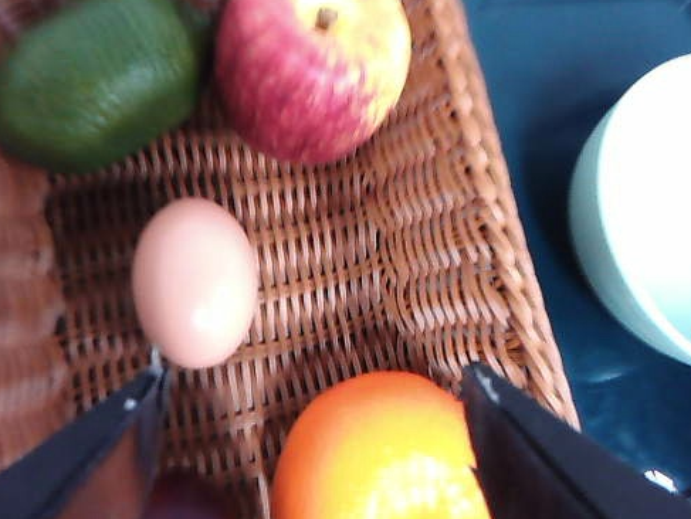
Question: If I'm looking through this camera, how far away is the red-yellow apple at (314,56) (mm)?
Answer: 206

Question: Estimate, in the real 3D scene, the distance from the green avocado-like fruit at (98,75) to the orange fruit at (382,474). Answer in mm.
Answer: 154

Question: The orange fruit at (382,474) and pixel (544,170): which one is nearer to the camera?
Answer: orange fruit at (382,474)

